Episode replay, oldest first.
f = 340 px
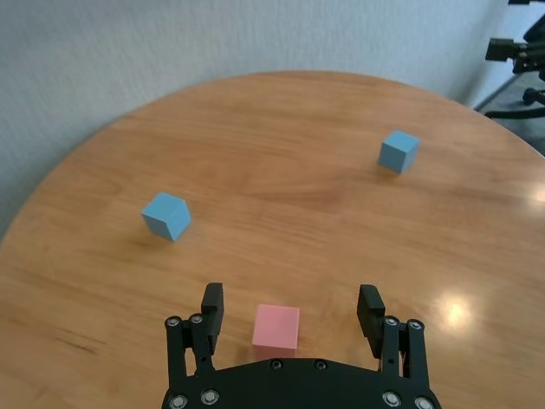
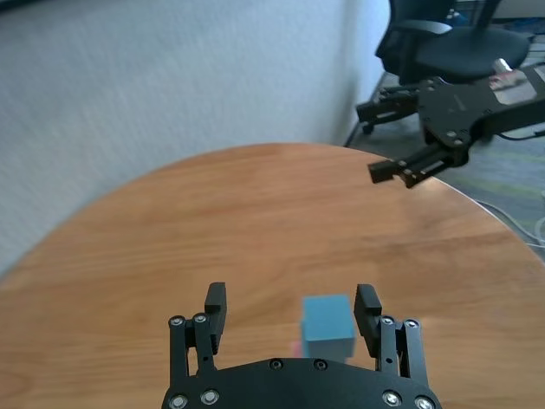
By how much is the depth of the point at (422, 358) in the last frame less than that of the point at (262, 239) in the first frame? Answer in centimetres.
20.1 centimetres

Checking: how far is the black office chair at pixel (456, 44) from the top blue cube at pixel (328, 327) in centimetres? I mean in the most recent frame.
about 160.4 centimetres

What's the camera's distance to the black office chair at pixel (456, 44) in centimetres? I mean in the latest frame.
about 142.9 centimetres

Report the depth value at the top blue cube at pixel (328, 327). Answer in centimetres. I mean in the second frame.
about 21.9 centimetres

